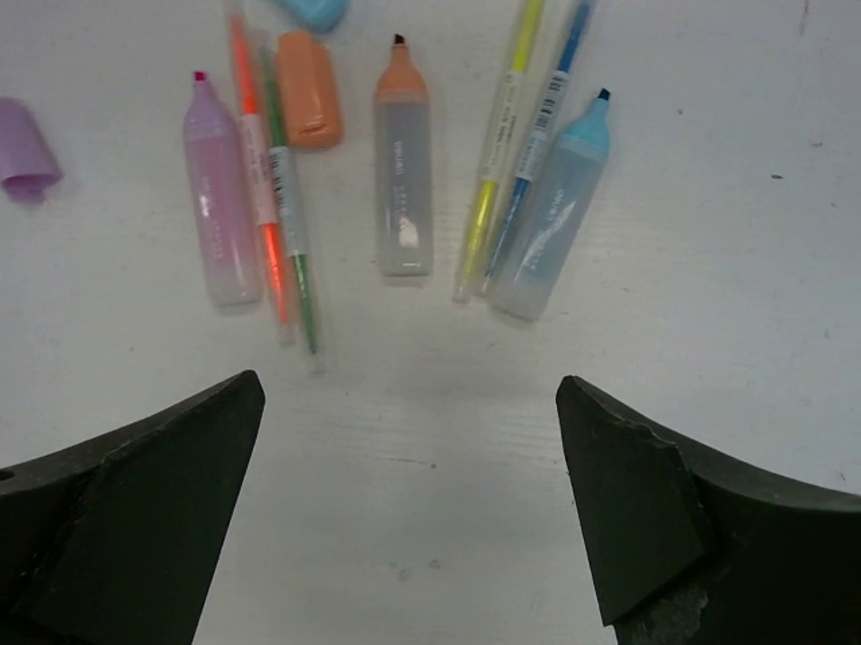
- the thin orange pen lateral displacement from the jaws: Left by 7.2 centimeters.
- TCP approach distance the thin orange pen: 12.7 centimeters.
